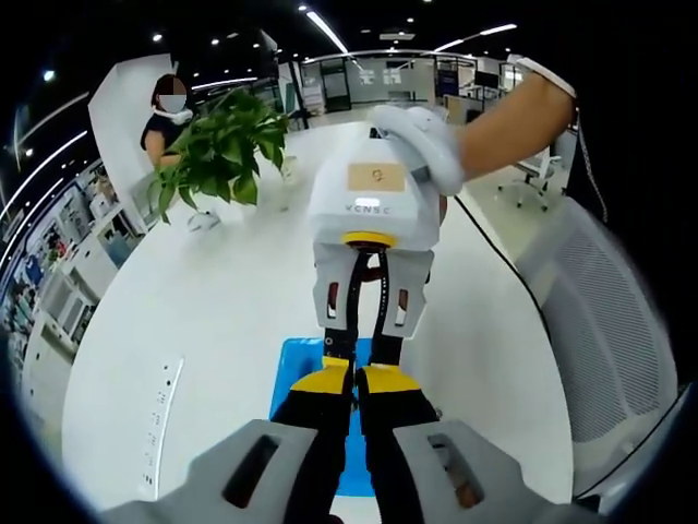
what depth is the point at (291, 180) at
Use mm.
673 millimetres.
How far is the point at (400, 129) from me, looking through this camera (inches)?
3.9 inches.
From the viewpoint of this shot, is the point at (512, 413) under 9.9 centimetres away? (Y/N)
N.
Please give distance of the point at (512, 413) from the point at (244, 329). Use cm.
39.4 centimetres.
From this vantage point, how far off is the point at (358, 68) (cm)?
440.1 centimetres.
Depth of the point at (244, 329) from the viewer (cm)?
32.2 centimetres.
